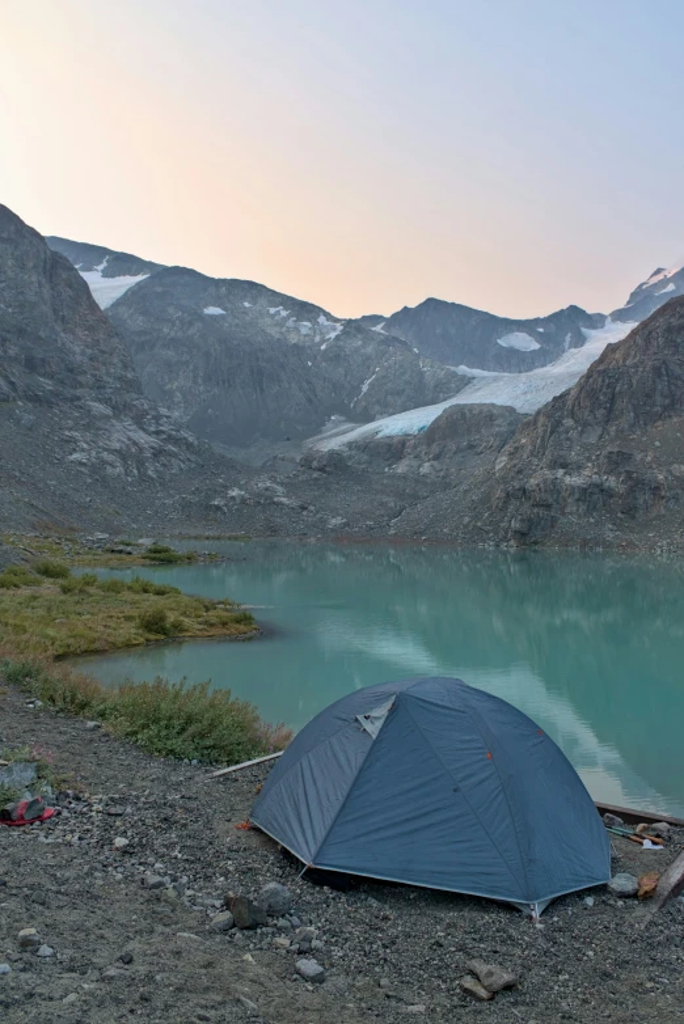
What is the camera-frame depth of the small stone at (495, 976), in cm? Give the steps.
Edge pixels: (468, 962), (515, 986)
Physical size parallel to the image plane ≈ 38.8 cm
Size in pixels = √((515 - 468)² + (986 - 962)²) = 53 px
Focal length ≈ 770 px
Distance from the camera = focal length · physical size / size in pixels = 770 · 38.8 / 53 = 563.7 cm
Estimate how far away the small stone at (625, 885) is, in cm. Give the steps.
Edge pixels: (607, 885), (639, 885)
Physical size parallel to the image plane ≈ 32.0 cm
Size in pixels = 639 - 607 = 32 px
Distance from the camera = focal length · physical size / size in pixels = 770 · 32.0 / 32 = 770.0 cm
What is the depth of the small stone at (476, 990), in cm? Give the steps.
Edge pixels: (461, 978), (489, 1001)
Physical size parallel to the image plane ≈ 25.4 cm
Size in pixels = √((489 - 461)² + (1001 - 978)²) = 36 px
Distance from the camera = focal length · physical size / size in pixels = 770 · 25.4 / 36 = 543.3 cm
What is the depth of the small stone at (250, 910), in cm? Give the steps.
Edge pixels: (230, 913), (266, 913)
Physical size parallel to the image plane ≈ 28.1 cm
Size in pixels = 266 - 230 = 36 px
Distance from the camera = focal length · physical size / size in pixels = 770 · 28.1 / 36 = 601.0 cm
